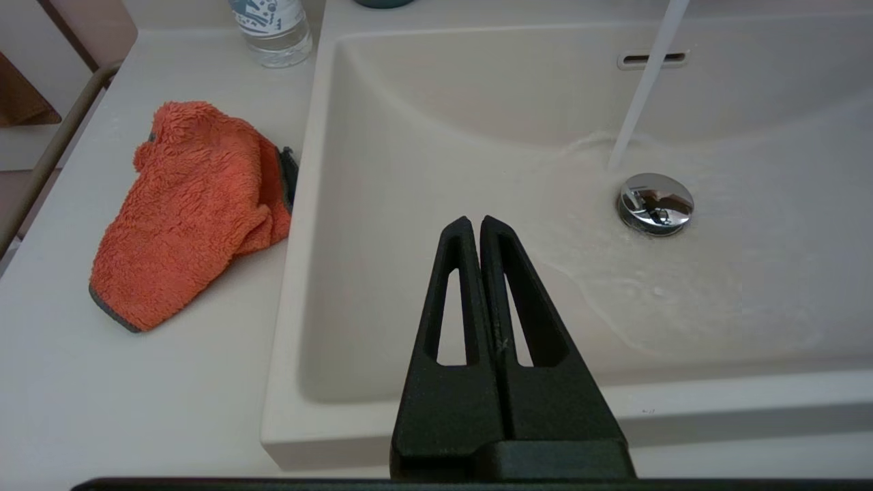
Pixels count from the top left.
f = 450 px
Input: Please check if the chrome drain plug's width goes beyond 4cm.
Output: Yes.
Input: Give me the depth of the chrome drain plug.
Output: Approx. 41.8cm.
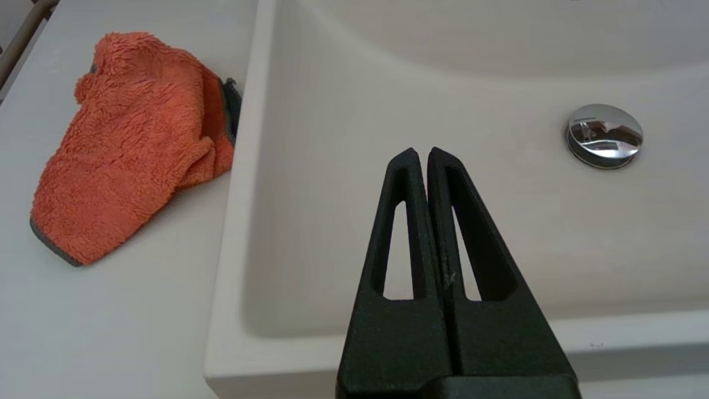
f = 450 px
Input: Give me the depth of the sink basin.
Output: Approx. 45.8cm.
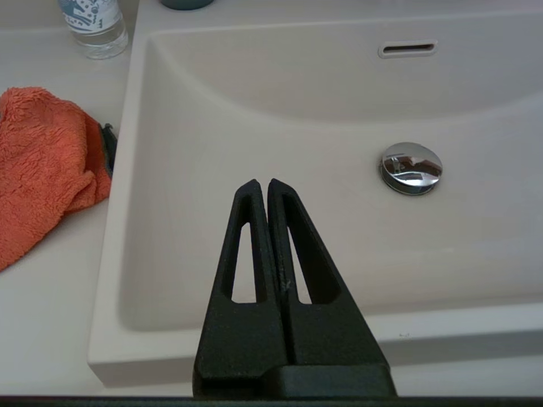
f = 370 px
Input: Give me the depth of the chrome drain plug.
Output: Approx. 41.9cm.
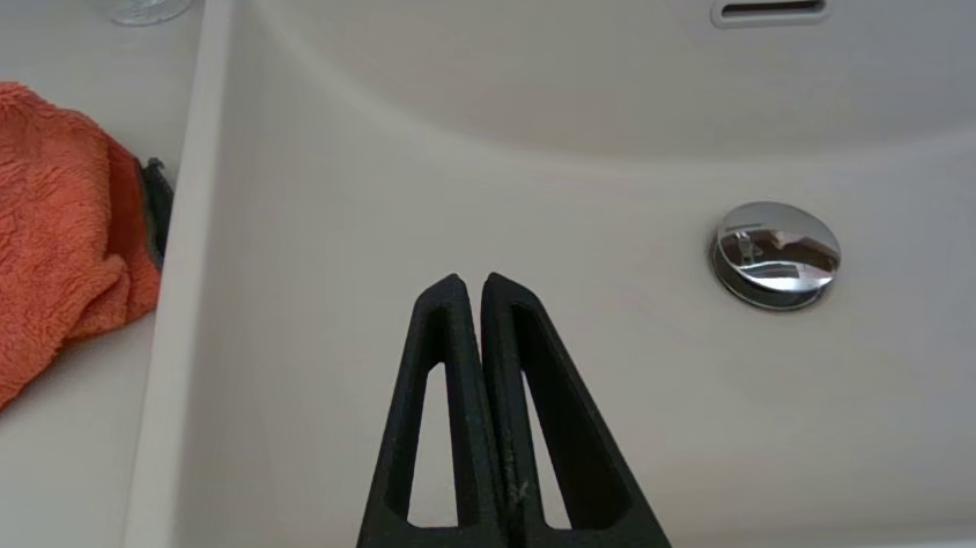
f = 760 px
Input: Give me the depth of the chrome drain plug.
Output: Approx. 41.8cm.
